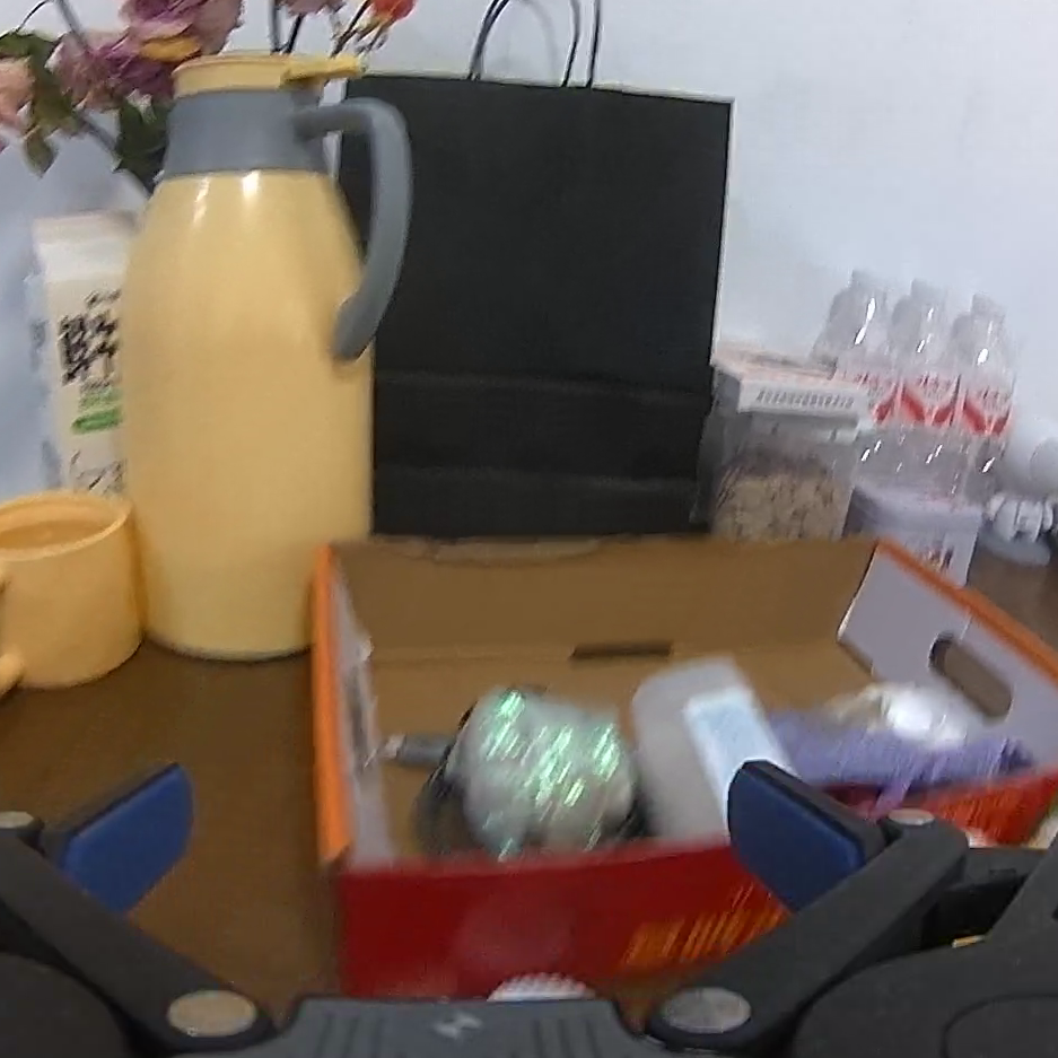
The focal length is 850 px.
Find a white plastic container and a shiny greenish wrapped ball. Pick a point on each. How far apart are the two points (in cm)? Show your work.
White plastic container: pixel (696, 743), depth ≈ 26.9 cm
Shiny greenish wrapped ball: pixel (548, 767), depth ≈ 29.0 cm
Difference across the image ≈ 4.9 cm
Depth difference = 29.0 − 26.9 = 2.1 cm
Straight-line distance = √(difference across the image² + depth difference²) = √(4.9² + 2.1²) = 5.3 cm
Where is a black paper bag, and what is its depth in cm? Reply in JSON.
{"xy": [548, 304], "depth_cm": 53.1}
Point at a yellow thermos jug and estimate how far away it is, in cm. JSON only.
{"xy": [244, 373], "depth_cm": 39.1}
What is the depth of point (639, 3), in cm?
54.2
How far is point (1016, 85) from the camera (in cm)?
55.2
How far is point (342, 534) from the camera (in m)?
0.447
